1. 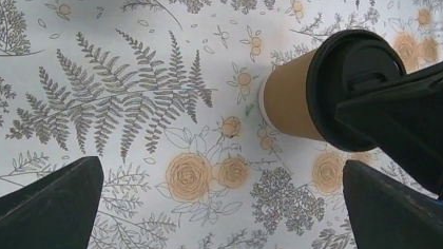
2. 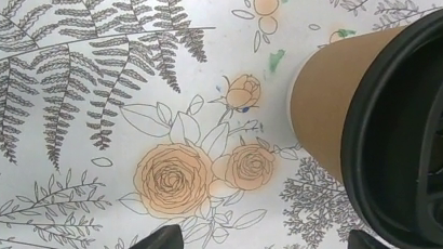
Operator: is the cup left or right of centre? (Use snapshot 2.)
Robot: right
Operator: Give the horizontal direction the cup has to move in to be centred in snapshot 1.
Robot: left
